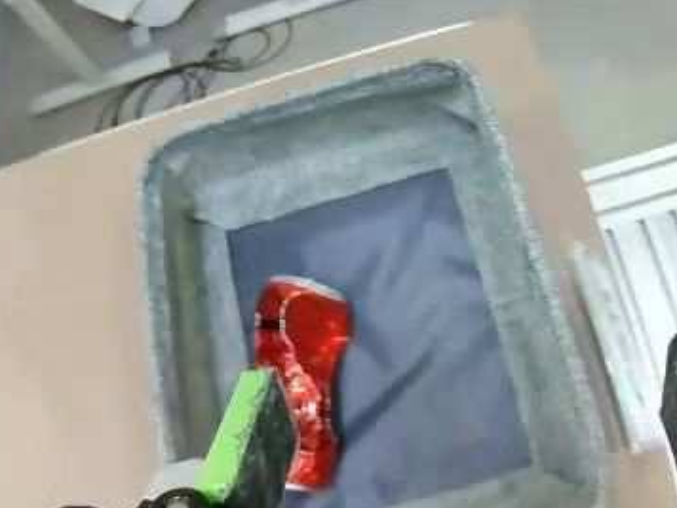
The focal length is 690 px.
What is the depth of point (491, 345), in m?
0.41
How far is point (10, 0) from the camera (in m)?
1.45
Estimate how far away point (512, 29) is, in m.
0.51
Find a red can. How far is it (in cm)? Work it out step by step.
Location: (303, 356)
Edges: (303, 278), (303, 488)
Span in pixels = 488 - 278 = 210 px
Actual span ≈ 12.4 cm
Distance from the camera = focal length · actual span / span in pixels = 690 · 12.4 / 210 = 40.7 cm
